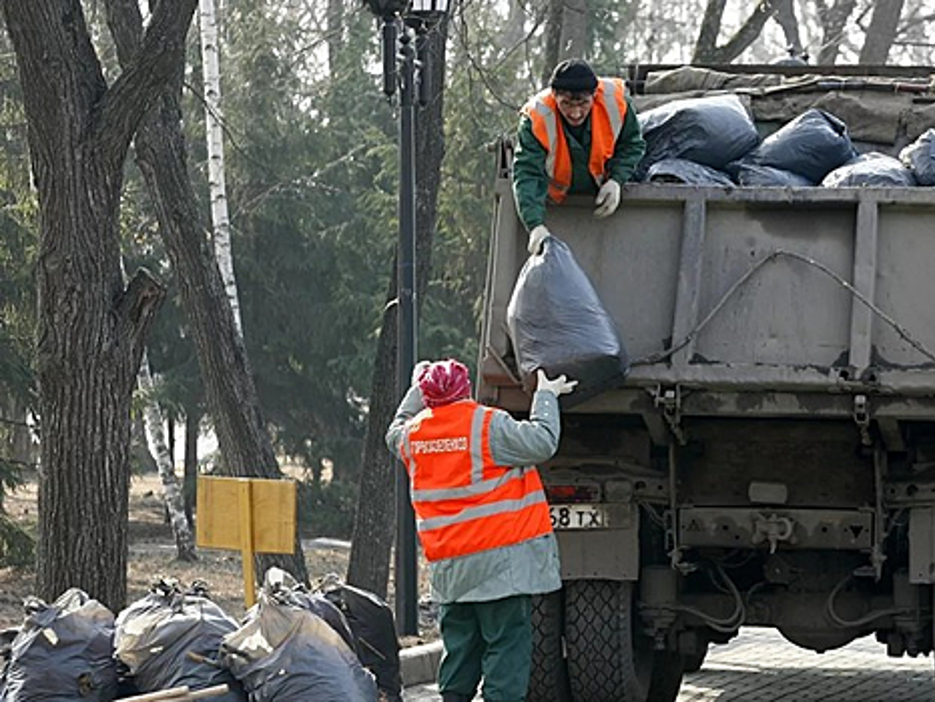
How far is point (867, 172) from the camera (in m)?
13.121
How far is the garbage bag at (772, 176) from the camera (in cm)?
1346.9
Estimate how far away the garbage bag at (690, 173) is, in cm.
1316.5
